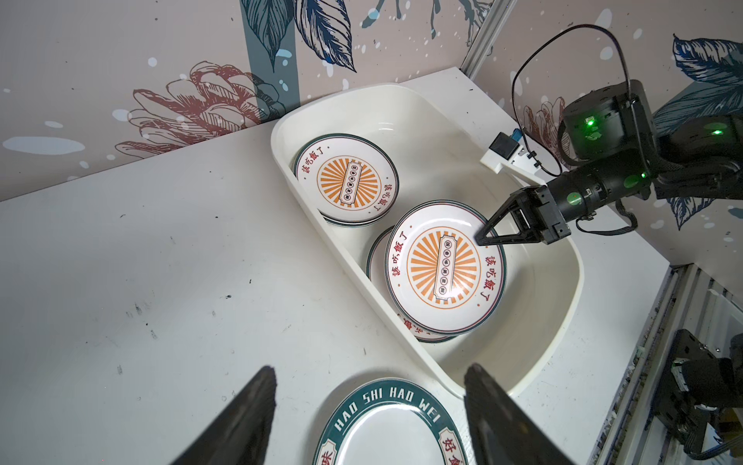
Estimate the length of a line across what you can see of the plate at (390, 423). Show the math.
Physical size ≈ 15.3 cm
Edge pixels: (327, 421), (452, 421)
Size in the image = 452 - 327 = 125 px
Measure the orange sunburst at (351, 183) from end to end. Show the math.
Physical size ≈ 10.9 cm
Edge pixels: (317, 179), (380, 187)
Size in the image = √((380 - 317)² + (187 - 179)²) = 64 px
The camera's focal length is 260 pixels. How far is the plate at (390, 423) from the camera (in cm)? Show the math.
Distance = focal length · physical size / size in the image = 260 · 15.3 / 125 = 31.8 cm
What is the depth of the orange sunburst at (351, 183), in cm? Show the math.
Distance = focal length · physical size / size in the image = 260 · 10.9 / 64 = 44.3 cm
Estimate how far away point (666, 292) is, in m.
0.549
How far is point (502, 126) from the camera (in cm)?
68.6
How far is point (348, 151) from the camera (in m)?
0.484
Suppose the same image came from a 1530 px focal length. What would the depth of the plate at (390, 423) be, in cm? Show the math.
Distance = focal length · physical size / size in the image = 1530 · 15.3 / 125 = 187.3 cm
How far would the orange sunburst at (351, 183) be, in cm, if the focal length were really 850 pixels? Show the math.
Distance = focal length · physical size / size in the image = 850 · 10.9 / 64 = 144.8 cm
